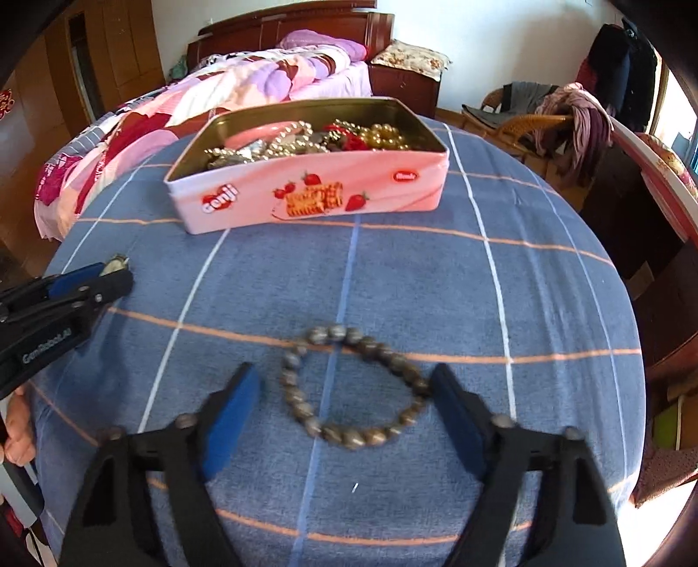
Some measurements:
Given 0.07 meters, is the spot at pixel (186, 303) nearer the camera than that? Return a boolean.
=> False
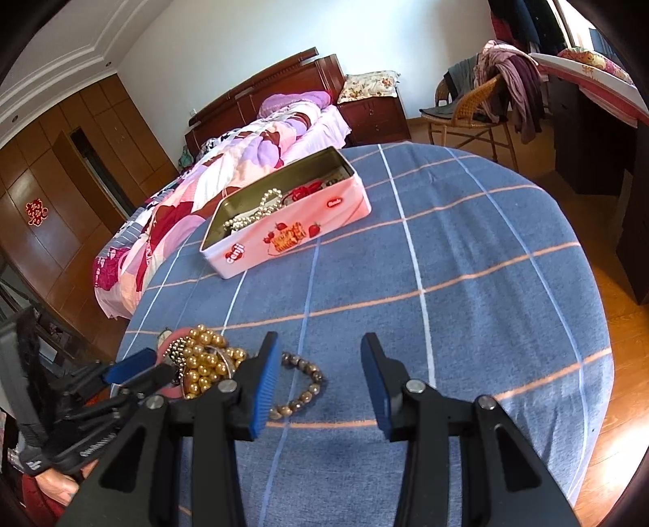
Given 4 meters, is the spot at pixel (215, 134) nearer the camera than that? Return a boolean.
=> True
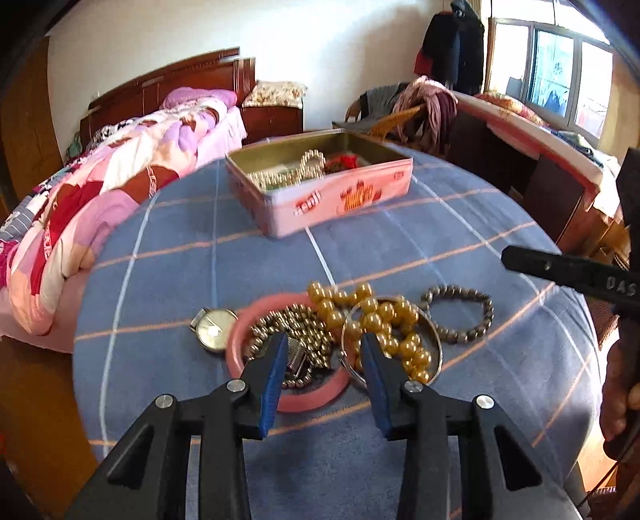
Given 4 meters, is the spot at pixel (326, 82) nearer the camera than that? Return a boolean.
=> True
